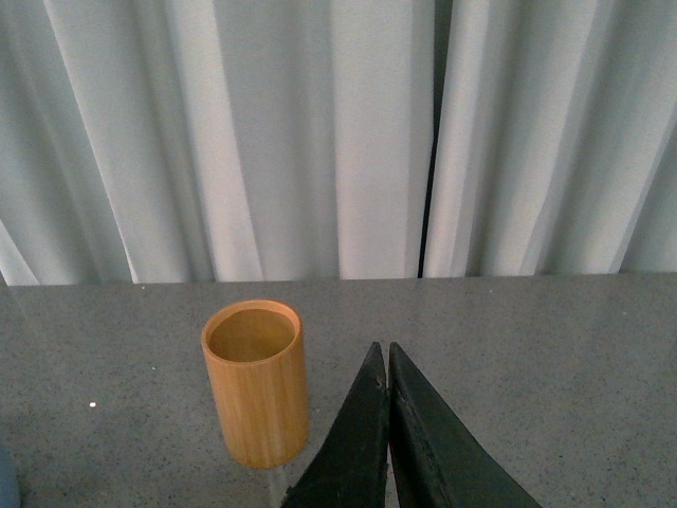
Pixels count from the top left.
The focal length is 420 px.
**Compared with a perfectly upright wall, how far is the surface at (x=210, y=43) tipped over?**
3 degrees.

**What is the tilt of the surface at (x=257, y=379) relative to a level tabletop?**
89 degrees.

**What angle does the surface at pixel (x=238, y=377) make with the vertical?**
1 degree.

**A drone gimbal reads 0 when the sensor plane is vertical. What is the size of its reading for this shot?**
30 degrees.

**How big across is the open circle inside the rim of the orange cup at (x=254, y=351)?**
8 cm.

